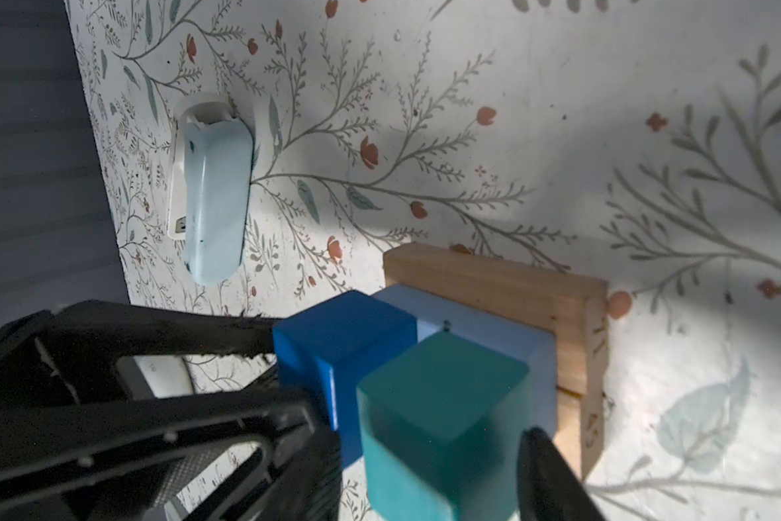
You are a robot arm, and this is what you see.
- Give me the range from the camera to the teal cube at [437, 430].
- About 8.6 centimetres.
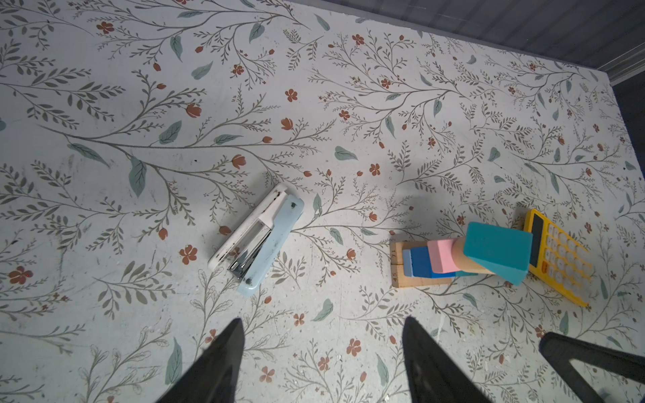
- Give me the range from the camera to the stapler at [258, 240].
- About 22.1 centimetres.
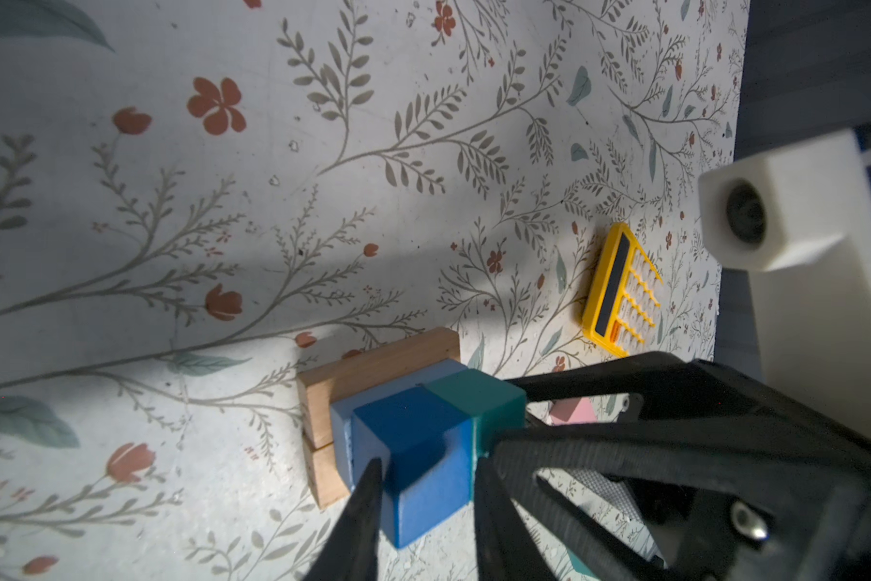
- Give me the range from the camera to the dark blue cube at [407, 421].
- About 10.7 centimetres.
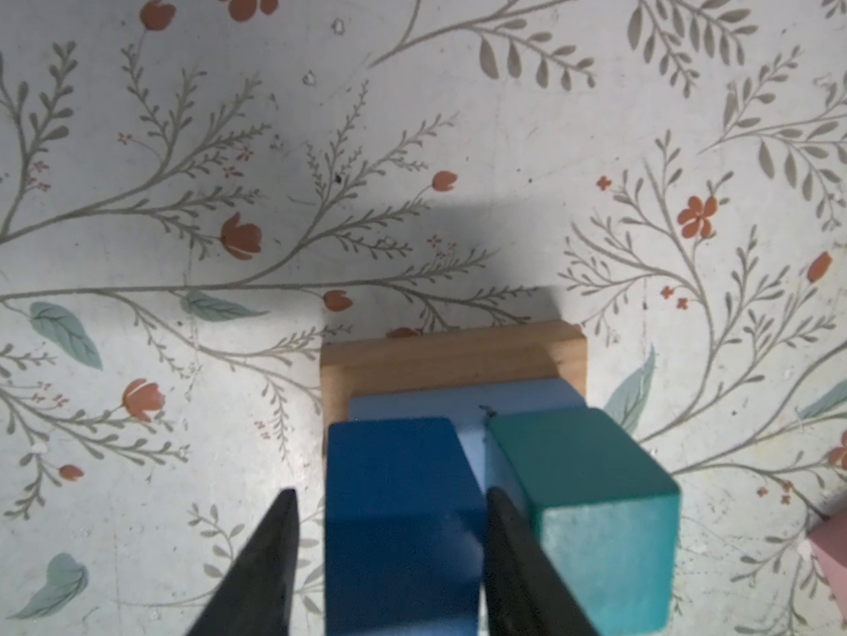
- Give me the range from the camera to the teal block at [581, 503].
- About 8.4 centimetres.
